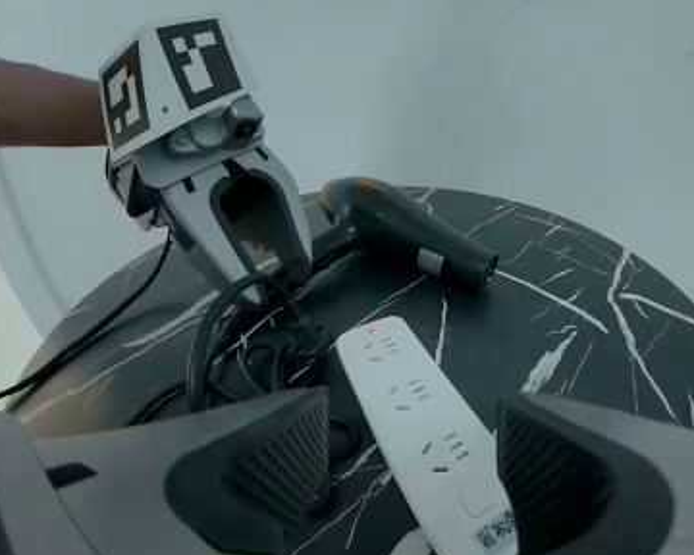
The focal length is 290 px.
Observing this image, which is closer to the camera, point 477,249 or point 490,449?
point 490,449

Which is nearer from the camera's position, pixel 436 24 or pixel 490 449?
pixel 490 449

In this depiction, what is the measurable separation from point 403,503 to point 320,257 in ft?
0.754

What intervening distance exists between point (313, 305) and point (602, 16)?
23.06 inches

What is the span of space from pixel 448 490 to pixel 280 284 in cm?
16.6

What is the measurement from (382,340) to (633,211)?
479 millimetres

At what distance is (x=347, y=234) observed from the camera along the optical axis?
0.316 metres

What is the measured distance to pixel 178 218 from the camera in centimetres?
17.6

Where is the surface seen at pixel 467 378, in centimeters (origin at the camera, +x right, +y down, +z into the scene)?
(8.6, 7.8, 19.9)

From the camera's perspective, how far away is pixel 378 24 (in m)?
0.509

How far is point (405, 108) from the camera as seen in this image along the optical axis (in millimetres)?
565

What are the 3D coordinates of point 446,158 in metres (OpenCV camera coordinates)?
(0.200, -0.249, 0.549)

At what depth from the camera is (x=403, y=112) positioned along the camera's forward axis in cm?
57.3

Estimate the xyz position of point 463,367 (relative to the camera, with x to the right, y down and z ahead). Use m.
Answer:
(0.087, 0.071, 0.208)

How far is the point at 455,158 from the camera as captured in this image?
53.3cm

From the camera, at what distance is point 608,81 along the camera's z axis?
26.8 centimetres

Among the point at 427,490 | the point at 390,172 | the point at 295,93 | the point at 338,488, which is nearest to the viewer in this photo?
the point at 427,490

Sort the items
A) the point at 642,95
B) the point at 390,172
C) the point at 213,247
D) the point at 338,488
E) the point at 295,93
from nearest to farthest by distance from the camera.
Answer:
the point at 338,488 < the point at 213,247 < the point at 642,95 < the point at 390,172 < the point at 295,93

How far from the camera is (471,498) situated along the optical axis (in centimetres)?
11.3

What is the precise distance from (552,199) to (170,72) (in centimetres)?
55.4

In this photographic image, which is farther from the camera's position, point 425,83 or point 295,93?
point 295,93

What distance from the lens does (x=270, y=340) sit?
0.268 m

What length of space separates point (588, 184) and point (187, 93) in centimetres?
54.8
